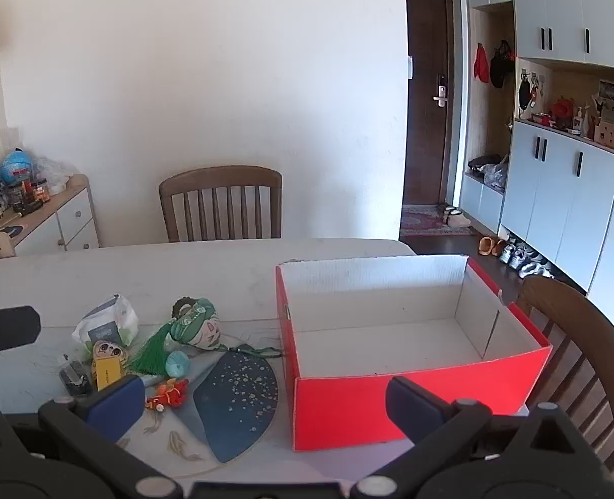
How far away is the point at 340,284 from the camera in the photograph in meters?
0.504

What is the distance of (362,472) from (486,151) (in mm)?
3263

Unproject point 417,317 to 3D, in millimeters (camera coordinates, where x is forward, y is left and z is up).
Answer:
(544, -168, -100)

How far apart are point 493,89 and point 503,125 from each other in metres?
0.322

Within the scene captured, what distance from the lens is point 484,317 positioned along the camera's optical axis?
0.464 m

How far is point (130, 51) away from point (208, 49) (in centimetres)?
29.4

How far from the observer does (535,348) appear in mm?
350

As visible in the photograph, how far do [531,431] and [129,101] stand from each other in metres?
1.489

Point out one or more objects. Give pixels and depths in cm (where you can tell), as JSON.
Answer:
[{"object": "red charm", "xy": [170, 395], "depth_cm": 39.1}, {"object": "green tasselled sachet", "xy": [195, 326], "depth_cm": 46.3}, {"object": "patterned blue mat", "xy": [235, 402], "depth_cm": 40.3}, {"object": "yellow box", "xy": [107, 372]}, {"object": "white packet", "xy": [110, 321], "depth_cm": 46.4}, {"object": "empty red cardboard box", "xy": [377, 402]}]

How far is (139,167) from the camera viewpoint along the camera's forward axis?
1341mm

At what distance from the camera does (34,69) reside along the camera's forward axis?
3.520 feet

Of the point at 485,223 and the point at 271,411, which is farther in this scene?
the point at 485,223

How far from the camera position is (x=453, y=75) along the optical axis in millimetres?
2807

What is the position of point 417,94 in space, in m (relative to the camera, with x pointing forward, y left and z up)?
(2.910, -0.957, 1.328)

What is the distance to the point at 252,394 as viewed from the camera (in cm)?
41.7

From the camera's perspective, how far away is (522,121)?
219.0 centimetres

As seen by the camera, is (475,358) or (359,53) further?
(359,53)

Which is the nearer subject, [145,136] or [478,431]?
[478,431]
